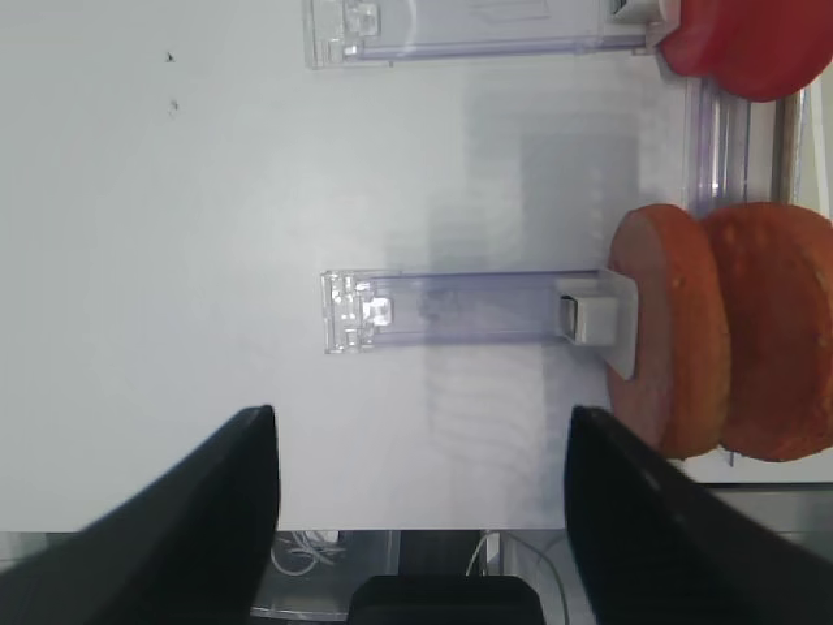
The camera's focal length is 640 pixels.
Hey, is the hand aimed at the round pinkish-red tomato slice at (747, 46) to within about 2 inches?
No.
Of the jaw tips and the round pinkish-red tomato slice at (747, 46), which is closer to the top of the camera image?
The round pinkish-red tomato slice at (747, 46).
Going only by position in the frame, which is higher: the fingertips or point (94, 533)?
The fingertips.
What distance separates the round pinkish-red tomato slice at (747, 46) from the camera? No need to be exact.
9 inches.
